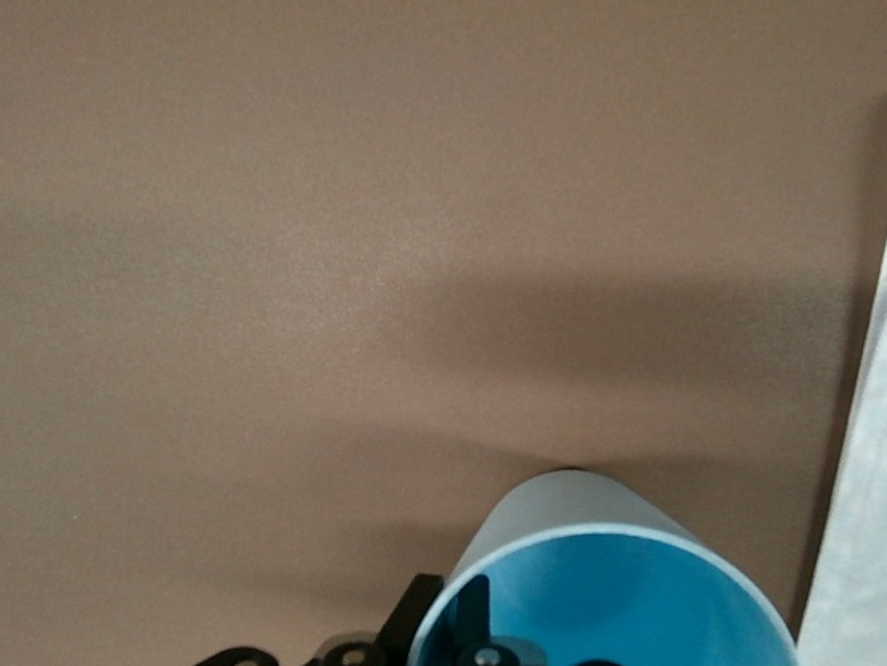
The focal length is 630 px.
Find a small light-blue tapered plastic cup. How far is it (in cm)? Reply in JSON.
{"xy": [598, 578], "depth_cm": 19.9}
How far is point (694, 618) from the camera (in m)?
0.172
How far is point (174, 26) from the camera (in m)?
0.183
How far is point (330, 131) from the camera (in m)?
0.185
